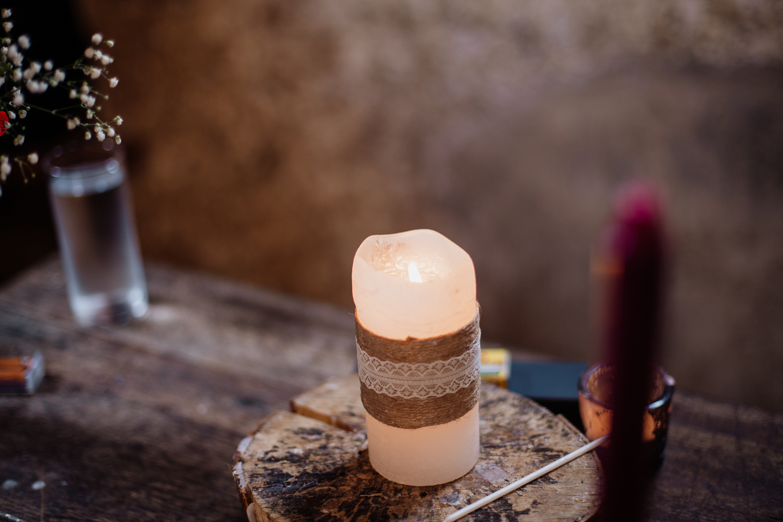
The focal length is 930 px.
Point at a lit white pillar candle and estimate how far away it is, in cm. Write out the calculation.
Location: (418, 310)
Edge pixels: (411, 230), (427, 483)
Apparent span = sqrt((427 - 411)^2 + (483 - 230)^2) = 254 px
True span ≈ 14.7 cm
Depth = focal length * true span / apparent span = 930 * 14.7 / 254 = 53.8 cm
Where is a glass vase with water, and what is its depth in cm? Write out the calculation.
Location: (97, 233)
Edge pixels: (78, 144), (113, 322)
Apparent span = sqrt((113 - 78)^2 + (322 - 144)^2) = 181 px
True span ≈ 15.6 cm
Depth = focal length * true span / apparent span = 930 * 15.6 / 181 = 80.2 cm
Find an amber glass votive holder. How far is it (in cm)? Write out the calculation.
Location: (603, 413)
Edge pixels: (577, 386), (668, 427)
Apparent span = sqrt((668 - 577)^2 + (427 - 386)^2) = 100 px
True span ≈ 6.5 cm
Depth = focal length * true span / apparent span = 930 * 6.5 / 100 = 60.5 cm
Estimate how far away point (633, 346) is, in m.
0.351
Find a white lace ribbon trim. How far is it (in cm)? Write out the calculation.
Location: (419, 374)
Edge pixels: (359, 377), (478, 372)
Apparent span = sqrt((478 - 359)^2 + (377 - 372)^2) = 119 px
True span ≈ 6.8 cm
Depth = focal length * true span / apparent span = 930 * 6.8 / 119 = 53.1 cm
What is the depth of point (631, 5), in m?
1.096
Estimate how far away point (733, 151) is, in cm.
109.7
